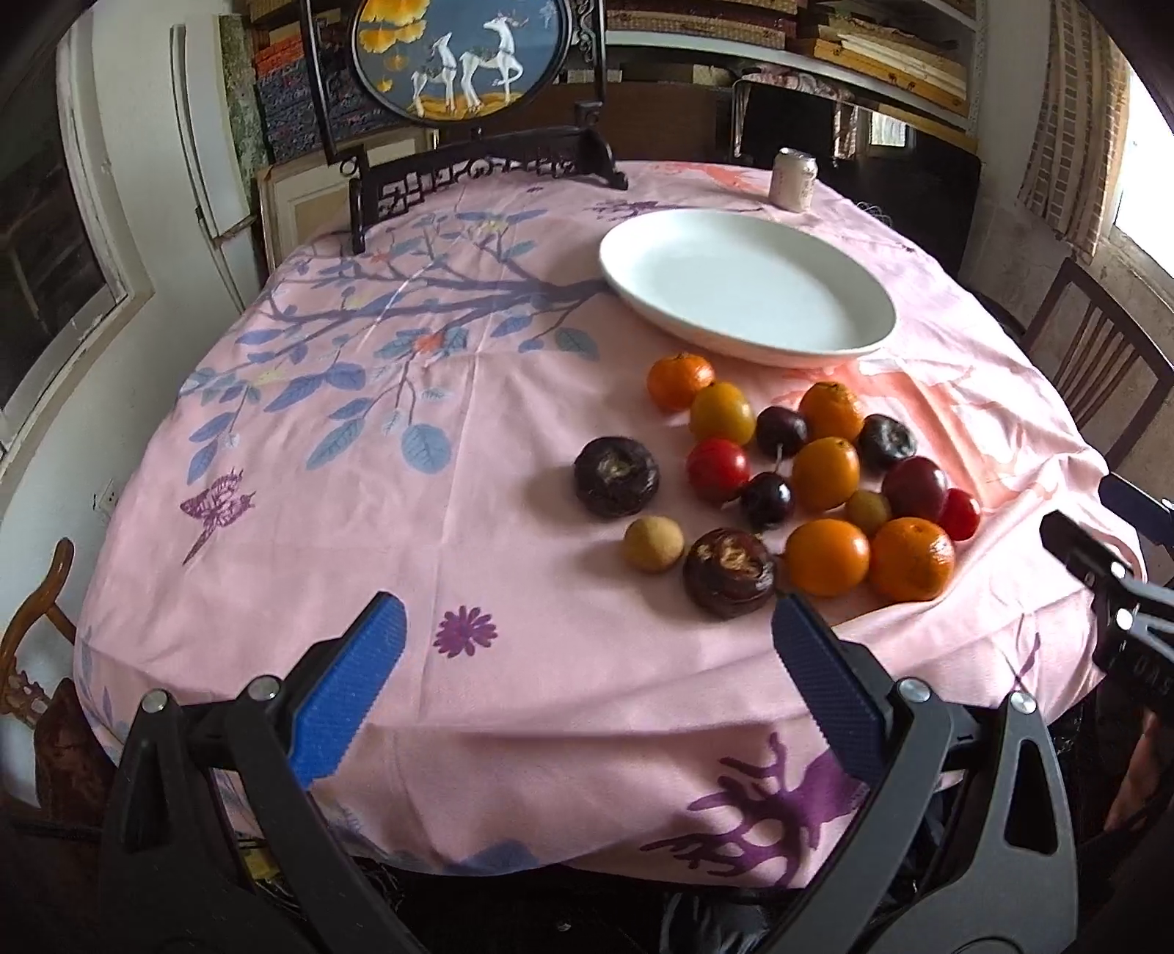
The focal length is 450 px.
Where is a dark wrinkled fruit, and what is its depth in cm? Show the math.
Location: (617, 475)
Endpoints: (574, 477), (659, 477)
Apparent size = 659 − 574 = 85 px
Actual size ≈ 4.0 cm
Depth = focal length × actual size / apparent size = 450 × 4.0 / 85 = 21.2 cm
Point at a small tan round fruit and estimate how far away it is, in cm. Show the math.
Location: (654, 541)
Endpoints: (622, 544), (684, 544)
Apparent size = 684 − 622 = 62 px
Actual size ≈ 2.7 cm
Depth = focal length × actual size / apparent size = 450 × 2.7 / 62 = 19.6 cm
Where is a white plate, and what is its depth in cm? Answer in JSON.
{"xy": [739, 286], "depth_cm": 35.0}
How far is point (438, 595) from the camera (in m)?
0.187
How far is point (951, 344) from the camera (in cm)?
31.5
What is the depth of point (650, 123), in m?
0.997
